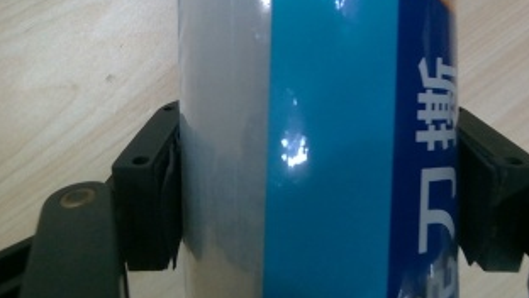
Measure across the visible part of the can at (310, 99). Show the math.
Real span ≈ 5.5 cm
Opposite edges: (180, 99), (455, 99)
Span in the image = 455 − 180 = 275 px
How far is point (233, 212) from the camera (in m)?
0.067
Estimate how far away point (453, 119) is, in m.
0.073
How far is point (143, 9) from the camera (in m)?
0.152
